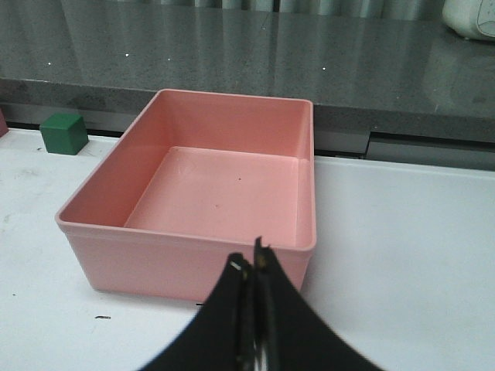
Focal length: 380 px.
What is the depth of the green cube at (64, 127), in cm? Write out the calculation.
True span ≈ 6.5 cm
Opposite edges: (64, 114), (64, 153)
Span in the image = 153 − 114 = 39 px
Depth = focal length × true span ÷ span in the image = 380 × 6.5 ÷ 39 = 63.3 cm
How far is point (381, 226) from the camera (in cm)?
50.5
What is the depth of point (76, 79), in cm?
63.9
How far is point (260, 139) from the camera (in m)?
0.619
